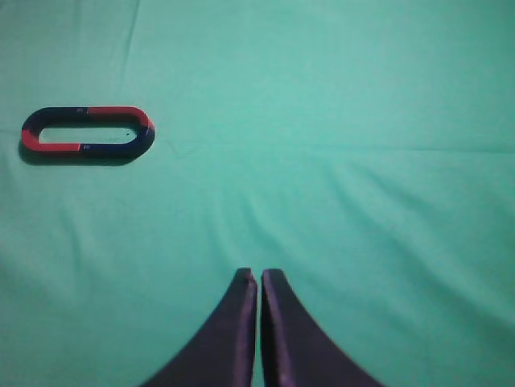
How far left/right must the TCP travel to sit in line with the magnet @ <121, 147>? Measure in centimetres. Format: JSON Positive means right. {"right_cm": -15.5}
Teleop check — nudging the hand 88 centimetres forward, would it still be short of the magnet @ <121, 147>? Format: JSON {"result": false}
